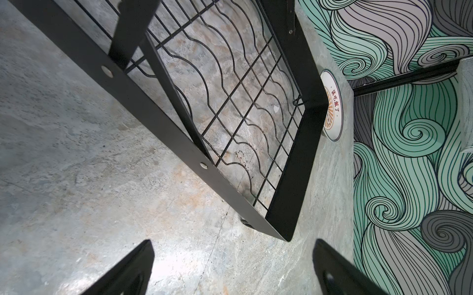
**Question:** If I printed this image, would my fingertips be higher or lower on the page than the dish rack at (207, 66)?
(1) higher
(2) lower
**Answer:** (2) lower

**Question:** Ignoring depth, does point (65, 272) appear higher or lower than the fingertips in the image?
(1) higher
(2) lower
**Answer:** (2) lower

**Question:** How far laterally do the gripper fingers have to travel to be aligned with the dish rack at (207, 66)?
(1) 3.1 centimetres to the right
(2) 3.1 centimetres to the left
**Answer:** (2) 3.1 centimetres to the left

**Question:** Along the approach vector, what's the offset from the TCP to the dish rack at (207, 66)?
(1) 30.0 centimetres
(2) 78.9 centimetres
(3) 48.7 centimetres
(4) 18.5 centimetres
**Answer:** (4) 18.5 centimetres

